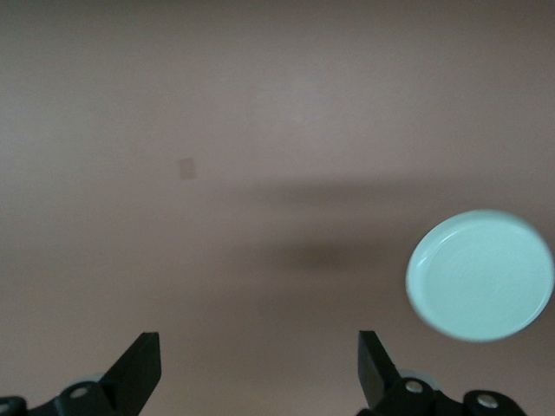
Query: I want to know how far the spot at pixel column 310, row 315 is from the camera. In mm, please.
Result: 484 millimetres
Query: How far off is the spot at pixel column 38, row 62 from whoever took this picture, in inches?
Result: 18.1 inches
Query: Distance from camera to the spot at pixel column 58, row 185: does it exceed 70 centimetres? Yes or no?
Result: no
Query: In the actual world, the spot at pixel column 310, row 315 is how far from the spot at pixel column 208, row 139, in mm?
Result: 286 millimetres
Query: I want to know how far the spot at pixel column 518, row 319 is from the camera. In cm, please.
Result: 44.1 centimetres
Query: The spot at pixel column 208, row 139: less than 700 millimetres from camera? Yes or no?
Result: yes
